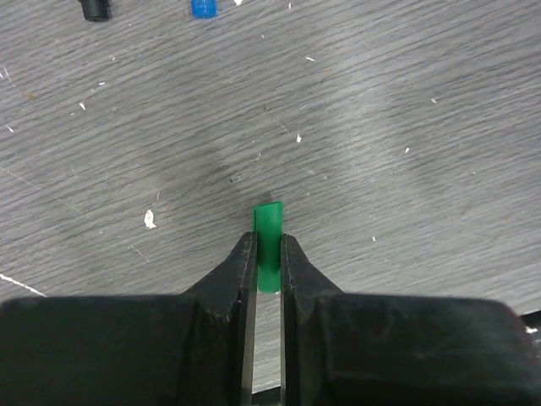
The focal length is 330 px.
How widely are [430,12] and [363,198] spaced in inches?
3.22

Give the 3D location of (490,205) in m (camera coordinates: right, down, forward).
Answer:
(0.106, 0.000, 0.158)

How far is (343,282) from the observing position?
169 mm

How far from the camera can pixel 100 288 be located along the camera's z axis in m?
0.168

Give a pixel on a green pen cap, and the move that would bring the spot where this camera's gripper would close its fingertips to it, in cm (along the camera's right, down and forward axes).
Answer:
(269, 222), offset (0.2, -1.0, -1.0)

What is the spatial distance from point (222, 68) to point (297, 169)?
5.4 cm

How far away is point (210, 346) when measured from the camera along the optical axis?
50 mm

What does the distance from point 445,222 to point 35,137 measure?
19.4cm

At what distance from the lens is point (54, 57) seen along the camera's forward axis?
13.7 centimetres

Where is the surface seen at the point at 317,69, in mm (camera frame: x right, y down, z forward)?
(20, -57, 140)

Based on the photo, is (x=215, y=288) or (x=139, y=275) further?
(x=139, y=275)

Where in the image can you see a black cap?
(95, 9)

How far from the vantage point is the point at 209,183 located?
6.02 inches

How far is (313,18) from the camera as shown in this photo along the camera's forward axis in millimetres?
134

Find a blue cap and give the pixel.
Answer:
[201, 9]

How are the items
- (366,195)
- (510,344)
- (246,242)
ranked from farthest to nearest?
(366,195) > (246,242) > (510,344)

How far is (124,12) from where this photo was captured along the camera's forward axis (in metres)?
0.132

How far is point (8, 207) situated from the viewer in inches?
6.10

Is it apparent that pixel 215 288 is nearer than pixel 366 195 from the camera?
Yes

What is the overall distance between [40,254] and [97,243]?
30 millimetres
